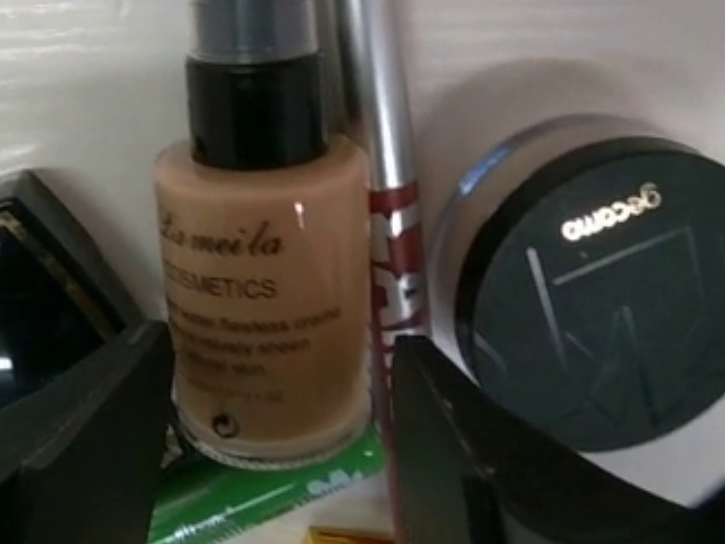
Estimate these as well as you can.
[request] Scanning sideways across the image, starting from which edge, left or right, would the green tube turn up later?
[reply] Right
[request] Would turning the camera left swing it away from or toward the green tube?
[reply] Toward
